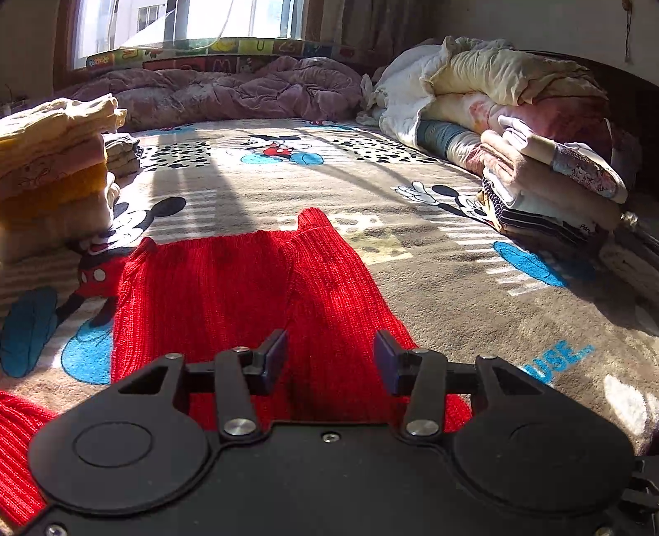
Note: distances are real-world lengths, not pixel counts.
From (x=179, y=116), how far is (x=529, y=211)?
1279mm

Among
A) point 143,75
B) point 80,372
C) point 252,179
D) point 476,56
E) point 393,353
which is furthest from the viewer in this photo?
point 143,75

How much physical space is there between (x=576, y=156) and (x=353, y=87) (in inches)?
47.57

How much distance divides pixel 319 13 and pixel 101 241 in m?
1.727

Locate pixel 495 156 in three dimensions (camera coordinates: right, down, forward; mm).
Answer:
(287, -191, 454)

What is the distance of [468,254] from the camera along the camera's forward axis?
1.227ft

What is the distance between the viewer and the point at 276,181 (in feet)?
1.689

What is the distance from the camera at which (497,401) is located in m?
0.065

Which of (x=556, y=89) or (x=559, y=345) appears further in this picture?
(x=556, y=89)

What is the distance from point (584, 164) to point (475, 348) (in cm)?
34.3

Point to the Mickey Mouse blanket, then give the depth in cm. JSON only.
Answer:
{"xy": [434, 263], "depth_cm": 34.9}

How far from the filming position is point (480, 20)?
1.127 metres

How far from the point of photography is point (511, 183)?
0.385 m

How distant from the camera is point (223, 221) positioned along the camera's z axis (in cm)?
38.1

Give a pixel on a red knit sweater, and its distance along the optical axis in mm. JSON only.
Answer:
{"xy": [231, 284], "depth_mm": 259}

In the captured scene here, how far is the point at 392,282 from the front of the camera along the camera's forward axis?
1.030 feet

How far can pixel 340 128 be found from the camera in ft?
3.562

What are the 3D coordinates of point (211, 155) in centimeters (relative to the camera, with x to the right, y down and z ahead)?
(-28.0, -26.5, 66.2)

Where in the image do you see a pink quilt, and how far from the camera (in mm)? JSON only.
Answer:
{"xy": [231, 93], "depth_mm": 1171}

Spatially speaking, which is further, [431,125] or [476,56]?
[431,125]
